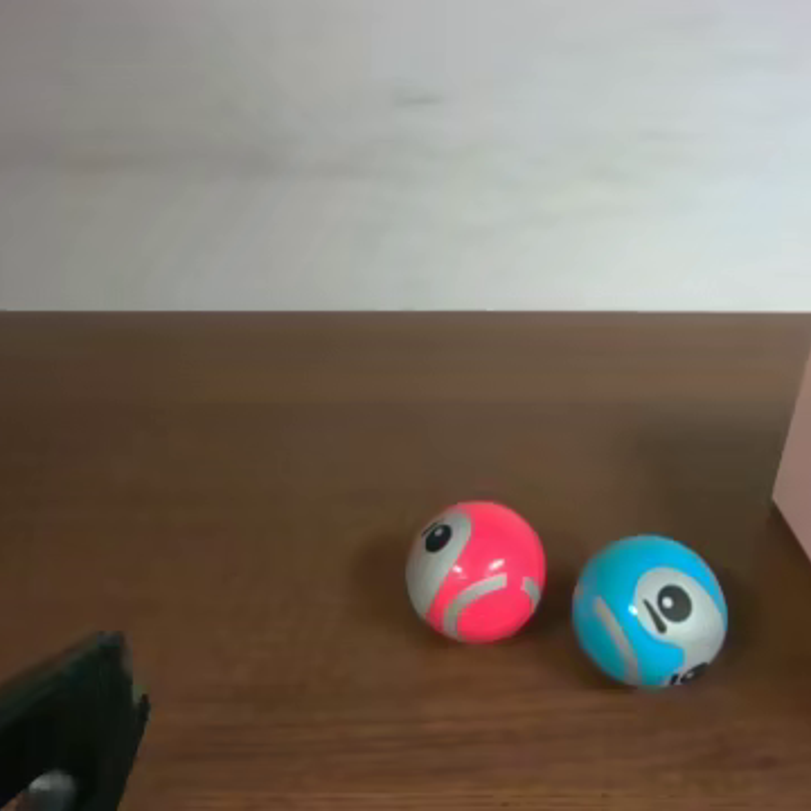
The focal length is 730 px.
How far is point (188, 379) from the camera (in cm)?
51.2
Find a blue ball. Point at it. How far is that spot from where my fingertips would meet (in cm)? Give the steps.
Where the fingertips would meet: at (489, 665), depth ≈ 9.5 cm
Blue ball: at (652, 609), depth ≈ 26.7 cm
Forward = object depth − fingertip depth = 26.7 − 9.5 = 17.2 cm
Right of the fingertips ≈ 5.8 cm
Down from the fingertips ≈ 4.0 cm
Straight-line distance = √(forward² + right² + down²) = √(17.2² + 5.8² + 4.0²) = 18.6 cm
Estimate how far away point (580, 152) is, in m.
0.566
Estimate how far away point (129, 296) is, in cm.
61.2
